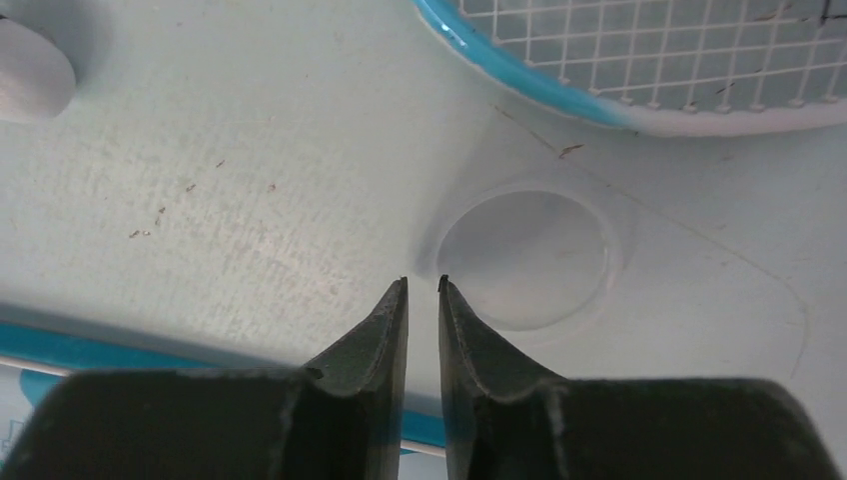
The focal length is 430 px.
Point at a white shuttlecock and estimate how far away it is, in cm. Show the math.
Location: (36, 70)
Endpoints: (37, 34), (37, 121)
Size in the image = 121 - 34 = 87 px
Physical size ≈ 2.4 cm
Depth = focal length × physical size / size in the image = 430 × 2.4 / 87 = 11.9 cm
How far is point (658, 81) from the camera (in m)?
0.121
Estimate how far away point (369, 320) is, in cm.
10.6
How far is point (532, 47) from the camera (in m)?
0.119
